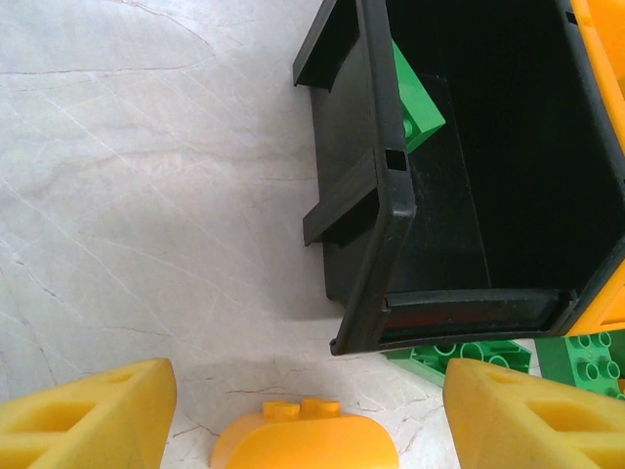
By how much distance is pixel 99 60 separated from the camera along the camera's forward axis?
17.7 cm

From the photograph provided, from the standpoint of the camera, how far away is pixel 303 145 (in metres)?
0.202

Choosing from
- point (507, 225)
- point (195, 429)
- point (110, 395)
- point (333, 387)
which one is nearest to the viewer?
point (110, 395)

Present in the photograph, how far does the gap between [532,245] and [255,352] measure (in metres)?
0.139

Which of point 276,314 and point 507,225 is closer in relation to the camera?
point 276,314

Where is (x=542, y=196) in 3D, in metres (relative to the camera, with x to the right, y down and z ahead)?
(0.111, -0.018, 0.179)

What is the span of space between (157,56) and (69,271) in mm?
112

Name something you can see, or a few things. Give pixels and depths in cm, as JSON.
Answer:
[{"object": "rounded orange brick", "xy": [305, 442], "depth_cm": 12.8}, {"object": "green brick", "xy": [417, 109], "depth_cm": 19.1}]

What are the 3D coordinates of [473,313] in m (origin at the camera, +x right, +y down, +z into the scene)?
(0.067, 0.031, 0.153)

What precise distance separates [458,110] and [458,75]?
2.3 centimetres

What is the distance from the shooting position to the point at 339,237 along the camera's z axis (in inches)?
6.32

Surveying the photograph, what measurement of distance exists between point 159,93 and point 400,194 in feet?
0.436

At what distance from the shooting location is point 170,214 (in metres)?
0.168

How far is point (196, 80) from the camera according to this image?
0.192 metres

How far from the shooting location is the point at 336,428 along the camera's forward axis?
13.3 cm

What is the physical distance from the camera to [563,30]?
0.177 meters

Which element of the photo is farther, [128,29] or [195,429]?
[128,29]

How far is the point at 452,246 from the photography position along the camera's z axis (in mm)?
212
